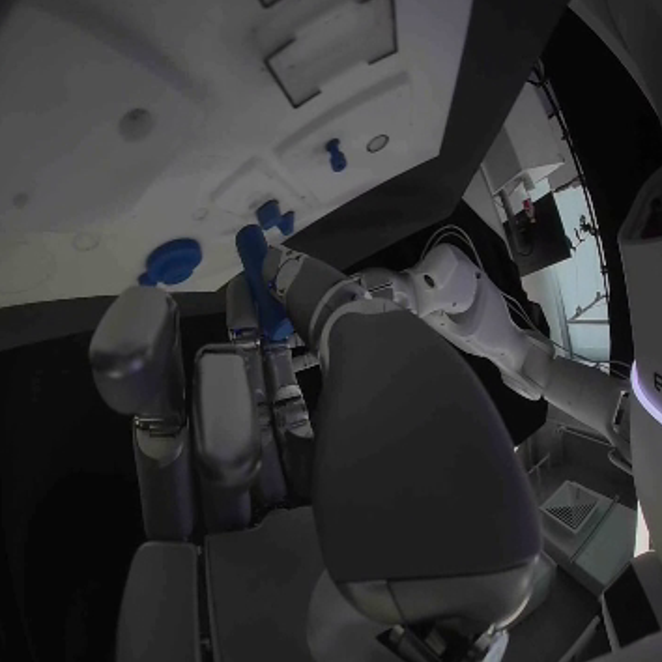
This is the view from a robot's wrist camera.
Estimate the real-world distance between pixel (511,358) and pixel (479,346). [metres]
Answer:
0.113 m
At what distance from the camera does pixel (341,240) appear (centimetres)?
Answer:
47.8 cm
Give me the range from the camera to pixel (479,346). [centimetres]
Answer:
42.9 cm
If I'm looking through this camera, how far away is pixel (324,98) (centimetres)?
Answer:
14.7 cm
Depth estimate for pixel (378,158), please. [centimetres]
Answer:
24.9 cm
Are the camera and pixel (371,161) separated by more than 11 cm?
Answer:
yes
